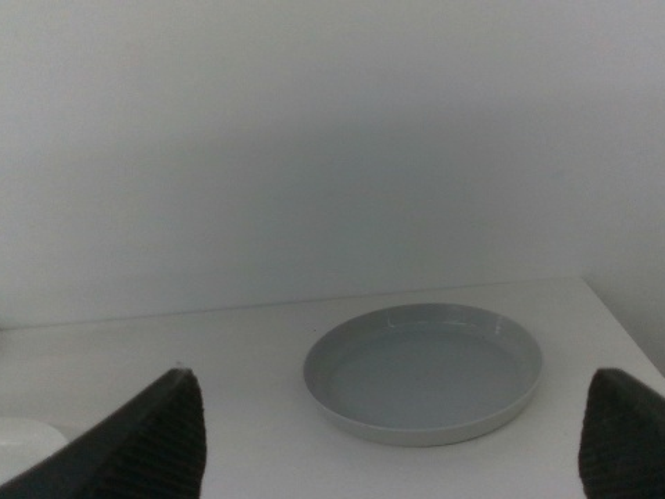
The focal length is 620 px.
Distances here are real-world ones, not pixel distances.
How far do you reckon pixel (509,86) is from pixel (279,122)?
217 mm
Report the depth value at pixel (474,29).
560 mm
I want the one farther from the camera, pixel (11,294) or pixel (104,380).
pixel (11,294)
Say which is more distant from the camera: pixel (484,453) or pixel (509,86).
pixel (509,86)
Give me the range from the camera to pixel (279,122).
595 mm
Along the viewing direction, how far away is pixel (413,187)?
613 mm
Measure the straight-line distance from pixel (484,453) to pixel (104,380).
338 mm
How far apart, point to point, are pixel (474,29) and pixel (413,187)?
153 mm
